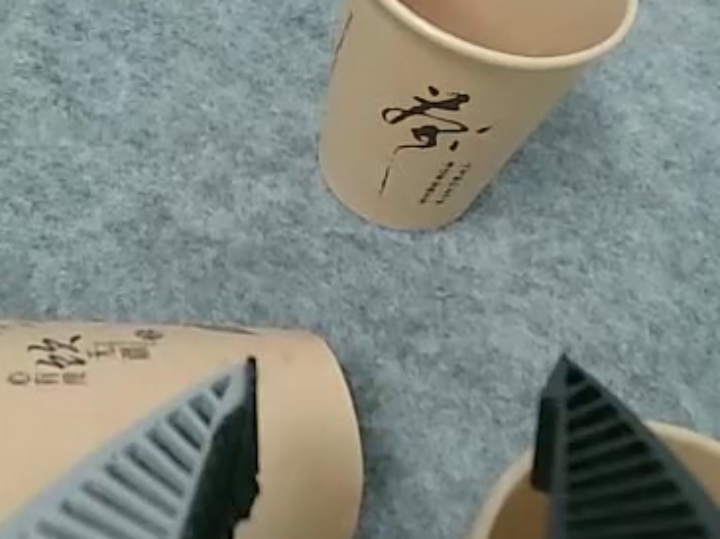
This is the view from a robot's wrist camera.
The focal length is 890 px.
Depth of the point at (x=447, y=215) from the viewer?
It's roughly 23.6 cm from the lens.
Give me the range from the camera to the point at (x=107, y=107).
22.8 cm.
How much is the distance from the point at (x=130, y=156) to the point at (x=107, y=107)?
Close to 1.6 cm.
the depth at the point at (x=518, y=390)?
Close to 23.3 cm.
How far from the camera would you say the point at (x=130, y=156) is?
It's 22.4 cm away.
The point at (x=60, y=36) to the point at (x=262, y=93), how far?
~5.6 cm
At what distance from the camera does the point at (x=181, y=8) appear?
Roughly 25.1 cm.
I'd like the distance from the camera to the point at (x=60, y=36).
Close to 23.2 cm.
